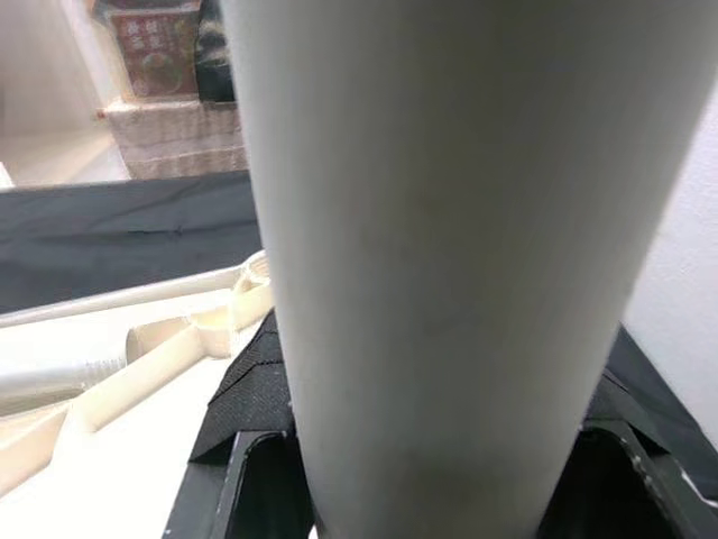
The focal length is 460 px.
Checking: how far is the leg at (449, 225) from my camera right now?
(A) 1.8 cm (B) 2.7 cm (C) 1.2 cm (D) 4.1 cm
D

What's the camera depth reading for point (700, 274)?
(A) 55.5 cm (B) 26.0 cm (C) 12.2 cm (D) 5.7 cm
B

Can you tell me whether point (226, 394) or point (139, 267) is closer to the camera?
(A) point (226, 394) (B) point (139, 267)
A

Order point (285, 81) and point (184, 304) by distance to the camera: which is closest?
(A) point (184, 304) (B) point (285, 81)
B

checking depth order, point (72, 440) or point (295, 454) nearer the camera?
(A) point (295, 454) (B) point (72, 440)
A

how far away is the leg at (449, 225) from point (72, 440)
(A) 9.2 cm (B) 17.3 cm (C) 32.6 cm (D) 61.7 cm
C

